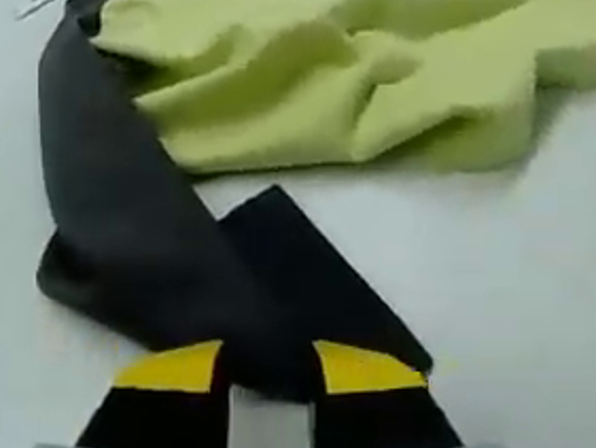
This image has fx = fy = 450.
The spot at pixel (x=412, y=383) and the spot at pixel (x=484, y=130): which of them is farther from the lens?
spot at pixel (x=484, y=130)
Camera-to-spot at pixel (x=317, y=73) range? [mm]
186
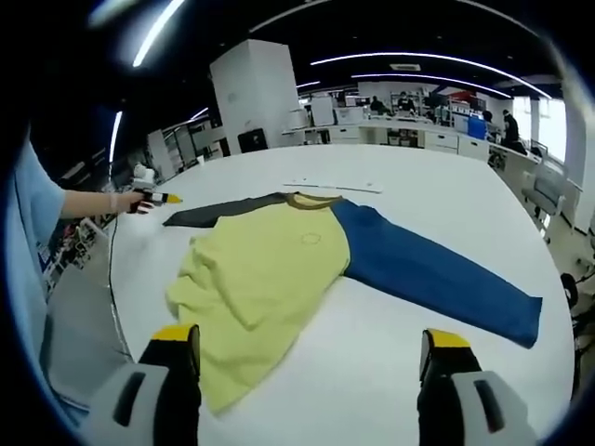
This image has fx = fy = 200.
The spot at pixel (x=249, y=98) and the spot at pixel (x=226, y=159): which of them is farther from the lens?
spot at pixel (x=249, y=98)
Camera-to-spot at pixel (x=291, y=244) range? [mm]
316
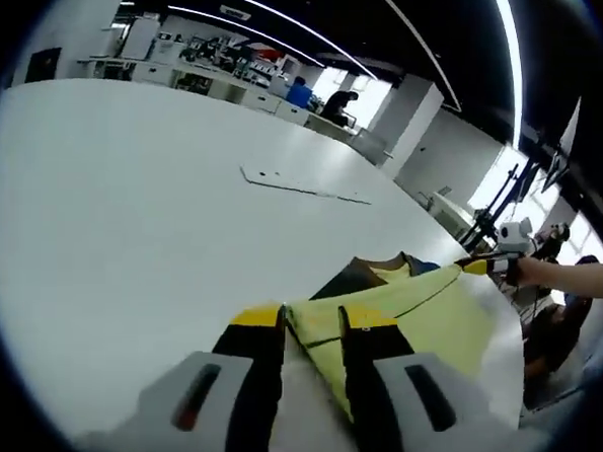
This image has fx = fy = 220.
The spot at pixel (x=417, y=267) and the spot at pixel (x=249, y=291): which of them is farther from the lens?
spot at pixel (x=417, y=267)
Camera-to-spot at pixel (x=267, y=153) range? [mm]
397
